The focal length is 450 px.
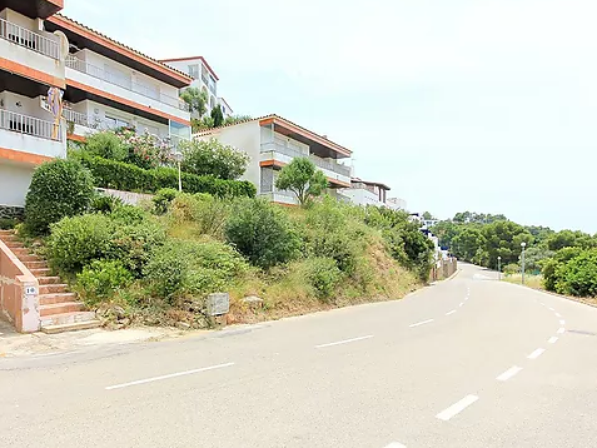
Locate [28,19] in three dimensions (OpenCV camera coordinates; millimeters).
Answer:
(-10934, -8239, 17999)

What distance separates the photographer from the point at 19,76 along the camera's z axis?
16.2 m

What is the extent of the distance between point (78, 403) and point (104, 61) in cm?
2612

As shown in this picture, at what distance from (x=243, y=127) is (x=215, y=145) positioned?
11244 mm

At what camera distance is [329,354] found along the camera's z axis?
331 inches

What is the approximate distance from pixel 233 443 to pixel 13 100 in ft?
61.0

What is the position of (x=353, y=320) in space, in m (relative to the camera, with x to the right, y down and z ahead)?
(1.71, 3.06, 14.04)

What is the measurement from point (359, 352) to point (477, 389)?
9.09ft

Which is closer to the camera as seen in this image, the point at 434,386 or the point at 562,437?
the point at 562,437

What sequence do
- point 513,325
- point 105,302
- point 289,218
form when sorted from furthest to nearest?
point 289,218
point 513,325
point 105,302

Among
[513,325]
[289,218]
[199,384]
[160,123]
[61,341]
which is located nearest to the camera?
[199,384]

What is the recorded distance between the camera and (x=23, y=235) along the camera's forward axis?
13098 millimetres

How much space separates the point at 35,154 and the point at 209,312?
9373mm

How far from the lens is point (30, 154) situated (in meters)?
15.4

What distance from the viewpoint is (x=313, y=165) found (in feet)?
103

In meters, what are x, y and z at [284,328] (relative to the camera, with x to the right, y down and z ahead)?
(-0.38, 2.81, 11.87)

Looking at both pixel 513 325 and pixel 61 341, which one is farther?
pixel 513 325

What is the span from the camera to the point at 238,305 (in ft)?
42.0

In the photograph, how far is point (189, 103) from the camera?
48072 mm

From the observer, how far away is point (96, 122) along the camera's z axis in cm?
2553

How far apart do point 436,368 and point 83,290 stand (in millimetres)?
8639

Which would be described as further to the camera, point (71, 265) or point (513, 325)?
point (513, 325)

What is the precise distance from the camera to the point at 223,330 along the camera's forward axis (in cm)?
1108
